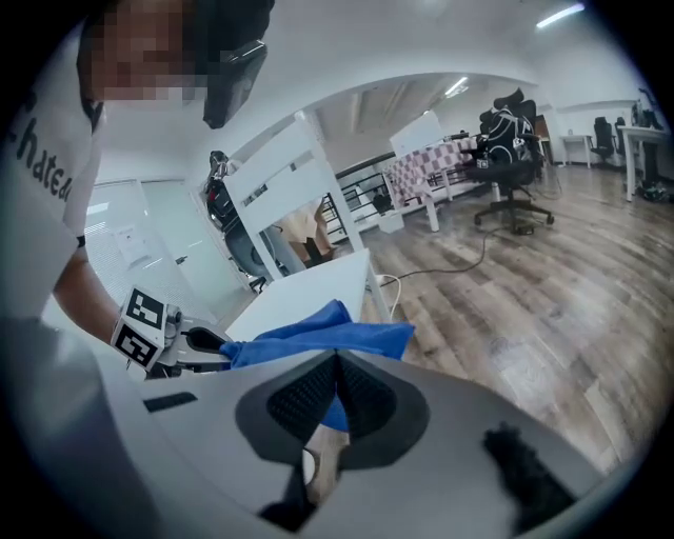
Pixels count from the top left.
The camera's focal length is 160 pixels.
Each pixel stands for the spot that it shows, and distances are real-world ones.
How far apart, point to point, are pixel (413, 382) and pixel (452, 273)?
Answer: 96.3 centimeters.
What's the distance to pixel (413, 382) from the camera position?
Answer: 6.1 centimeters.
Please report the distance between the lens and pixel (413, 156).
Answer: 108.8 centimeters.
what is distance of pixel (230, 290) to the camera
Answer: 235.1 centimeters.
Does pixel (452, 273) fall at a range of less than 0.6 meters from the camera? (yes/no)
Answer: No.
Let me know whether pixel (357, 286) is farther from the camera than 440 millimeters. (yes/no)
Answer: No.
